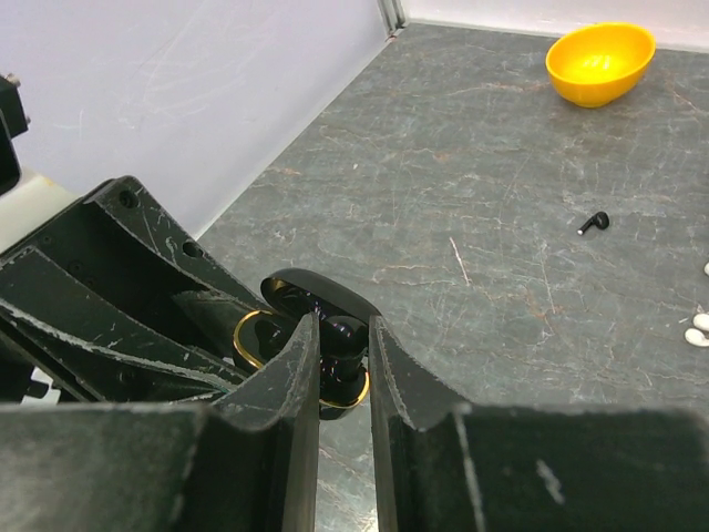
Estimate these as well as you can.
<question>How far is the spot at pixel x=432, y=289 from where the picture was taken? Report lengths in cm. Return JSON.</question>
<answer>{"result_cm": 47.7}</answer>
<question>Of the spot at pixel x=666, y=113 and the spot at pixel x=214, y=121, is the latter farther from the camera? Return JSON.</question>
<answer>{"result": true}</answer>
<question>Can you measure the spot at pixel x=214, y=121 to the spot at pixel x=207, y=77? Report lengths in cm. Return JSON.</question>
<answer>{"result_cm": 6.7}</answer>
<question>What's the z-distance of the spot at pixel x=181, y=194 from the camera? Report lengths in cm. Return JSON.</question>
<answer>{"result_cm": 70.3}</answer>
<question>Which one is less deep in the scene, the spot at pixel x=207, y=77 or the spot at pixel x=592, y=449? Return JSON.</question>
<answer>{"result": "spot at pixel x=592, y=449"}</answer>
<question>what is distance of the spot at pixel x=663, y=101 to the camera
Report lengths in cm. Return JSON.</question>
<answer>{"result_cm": 50.3}</answer>
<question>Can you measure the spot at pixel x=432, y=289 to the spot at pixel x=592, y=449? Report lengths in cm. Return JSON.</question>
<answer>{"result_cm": 45.0}</answer>
